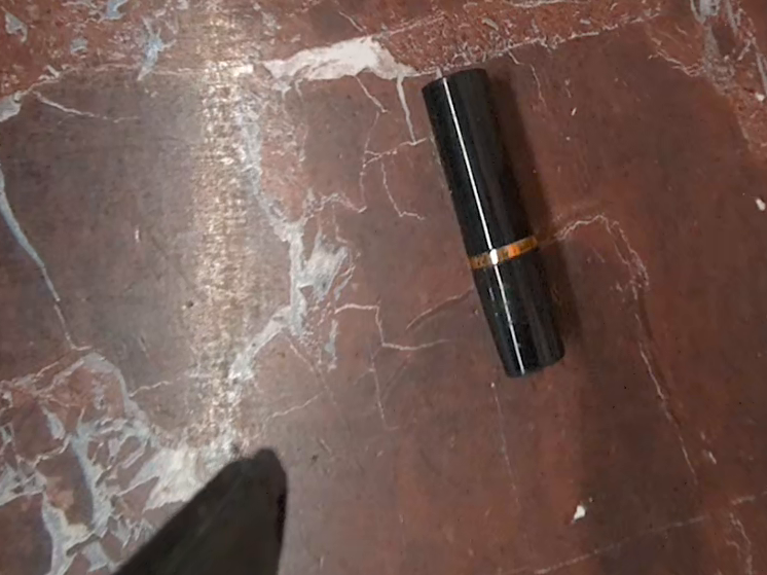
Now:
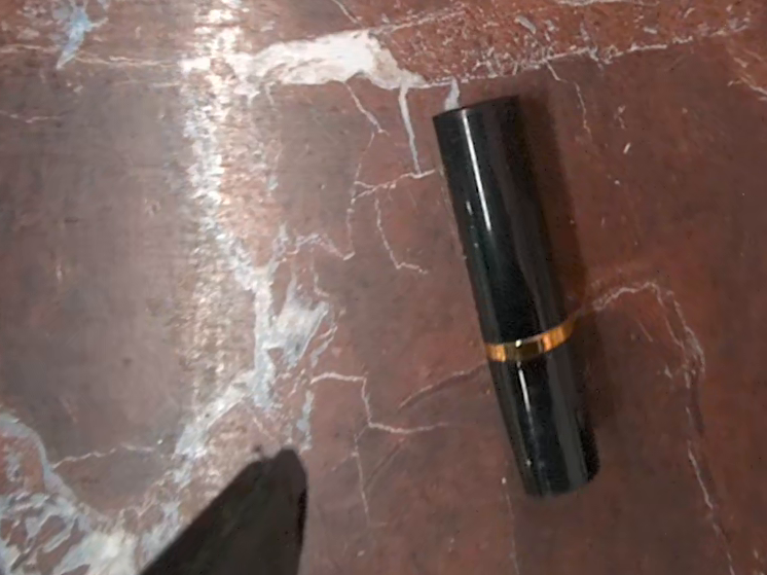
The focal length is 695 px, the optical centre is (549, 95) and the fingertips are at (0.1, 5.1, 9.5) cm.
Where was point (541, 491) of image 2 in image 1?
[520, 377]
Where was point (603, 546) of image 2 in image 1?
[576, 436]
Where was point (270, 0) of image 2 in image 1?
[298, 18]
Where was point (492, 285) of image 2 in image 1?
[473, 210]
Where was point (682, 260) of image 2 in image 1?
[623, 196]
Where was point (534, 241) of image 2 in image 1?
[502, 176]
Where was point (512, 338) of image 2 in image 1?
[488, 250]
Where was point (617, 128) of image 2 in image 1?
[565, 96]
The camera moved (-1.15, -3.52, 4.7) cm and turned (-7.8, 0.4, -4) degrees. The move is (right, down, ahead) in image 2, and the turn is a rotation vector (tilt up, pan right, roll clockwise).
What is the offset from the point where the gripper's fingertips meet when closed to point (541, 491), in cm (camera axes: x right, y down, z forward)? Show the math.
Match in image 1: (520, 377)
Lens distortion: small
Without the rotation = (520, 377) rotated by (7.8, -0.4, 4) degrees = (501, 269)
Disparity in y = 269 − 491 = -222 px
Pixels from centre = 269 − 95 = 174 px
Depth = (focal length × move down − pixels from centre × move ahead) ÷ disparity = (695 × (-3.52) − 174 × 4.7) ÷ (-222) = (-2446.4 − 817.8) ÷ (-222) = -3264.2 ÷ (-222) = 14.7 cm
Right of the camera ≈ -0.2 cm
Down from the camera ≈ 7.8 cm
From the fingertips = (right, down, depth) − fingertips = (-0.2, 7.8, 14.7) − (0.1, 5.1, 9.5) = (-0.3, 2.7, 5.2) cm
Is that point where the fingertips would close? no
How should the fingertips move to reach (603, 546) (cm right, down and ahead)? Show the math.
Match in image 1: (576, 436)
Lens distortion: small
Without the rotation = (576, 436) rotated by (7.8, -0.4, 4) degrees = (550, 326)
Disparity in y = 326 − 546 = -220 px
Pixels from centre = 326 − 95 = 231 px
Depth = (focal length × move down − pixels from centre × move ahead) ÷ disparity = (695 × (-3.52) − 231 × 4.7) ÷ (-220) = (-2446.4 − 1085.7) ÷ (-220) = -3532.1 ÷ (-220) = 16.1 cm
Right of the camera ≈ 1.2 cm
Down from the camera ≈ 9.8 cm
From the fingertips = (right, down, depth) − fingertips = (1.2, 9.8, 16.1) − (0.1, 5.1, 9.5) = (1.1, 4.7, 6.6) cm
Is that point where the fingertips would close? no
